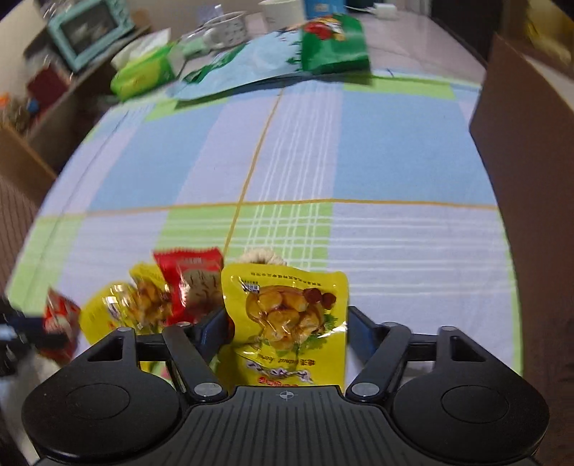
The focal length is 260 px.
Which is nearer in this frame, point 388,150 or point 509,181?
point 509,181

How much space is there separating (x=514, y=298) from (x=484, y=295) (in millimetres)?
29

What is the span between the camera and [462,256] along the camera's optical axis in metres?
0.163

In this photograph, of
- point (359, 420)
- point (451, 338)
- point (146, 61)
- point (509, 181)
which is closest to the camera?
point (359, 420)

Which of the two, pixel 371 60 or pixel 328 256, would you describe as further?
pixel 371 60

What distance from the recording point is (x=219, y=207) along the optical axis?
0.221 meters

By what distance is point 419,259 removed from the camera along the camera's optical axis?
16.9cm

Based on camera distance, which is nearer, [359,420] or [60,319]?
[359,420]

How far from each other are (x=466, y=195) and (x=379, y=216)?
0.083 meters

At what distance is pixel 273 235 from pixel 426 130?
0.614 ft

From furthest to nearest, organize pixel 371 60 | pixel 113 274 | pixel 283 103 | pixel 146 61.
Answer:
pixel 146 61 → pixel 371 60 → pixel 283 103 → pixel 113 274

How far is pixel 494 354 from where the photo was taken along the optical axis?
12.7 centimetres

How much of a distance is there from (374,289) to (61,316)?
262 mm

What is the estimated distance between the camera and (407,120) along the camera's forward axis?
234mm

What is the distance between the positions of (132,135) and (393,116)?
0.348 m

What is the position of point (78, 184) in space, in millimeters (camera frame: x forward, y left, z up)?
(307, 313, 96)

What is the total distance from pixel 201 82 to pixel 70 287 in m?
0.320

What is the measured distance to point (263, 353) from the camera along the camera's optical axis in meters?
0.126

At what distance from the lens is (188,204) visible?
0.230m

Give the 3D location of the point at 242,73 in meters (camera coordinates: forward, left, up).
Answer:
(0.293, 0.057, 0.228)

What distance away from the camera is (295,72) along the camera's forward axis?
0.282 m

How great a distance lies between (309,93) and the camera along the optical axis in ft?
0.915

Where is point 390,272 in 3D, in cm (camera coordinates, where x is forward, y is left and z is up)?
(16.9, -7.0, -1.6)
